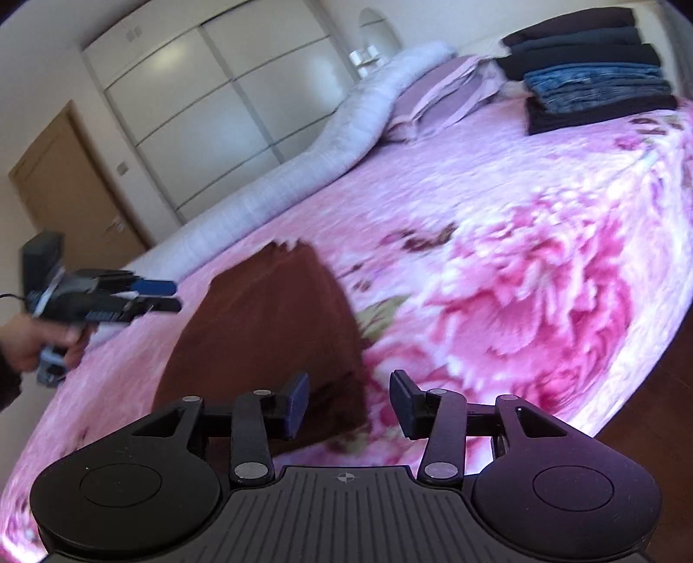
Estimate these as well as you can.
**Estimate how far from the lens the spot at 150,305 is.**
34 centimeters

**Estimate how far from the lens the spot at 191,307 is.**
65 centimeters

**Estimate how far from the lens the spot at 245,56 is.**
171 centimeters

